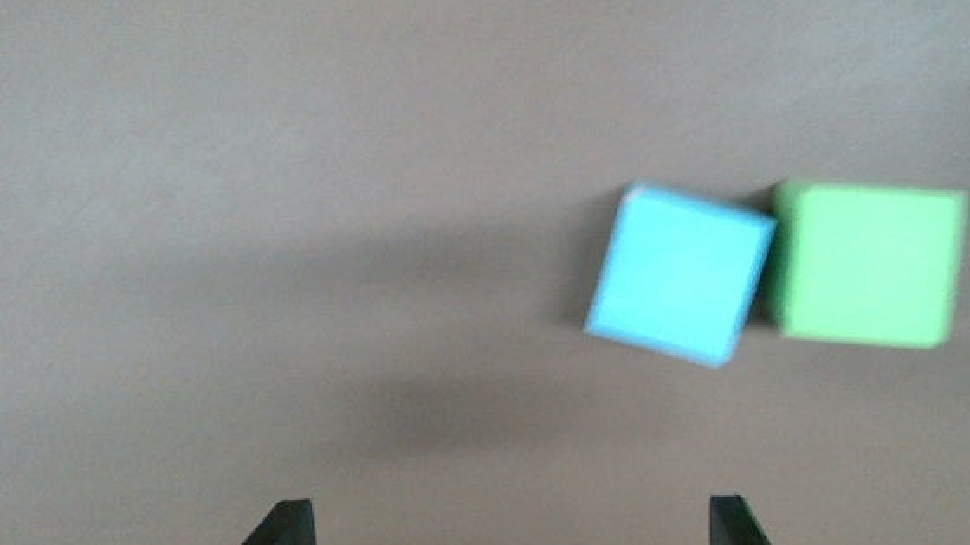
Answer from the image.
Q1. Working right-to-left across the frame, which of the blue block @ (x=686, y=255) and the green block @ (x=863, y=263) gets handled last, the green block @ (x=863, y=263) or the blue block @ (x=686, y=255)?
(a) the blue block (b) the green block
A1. a

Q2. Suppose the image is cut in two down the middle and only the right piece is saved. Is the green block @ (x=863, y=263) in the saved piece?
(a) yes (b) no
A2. a

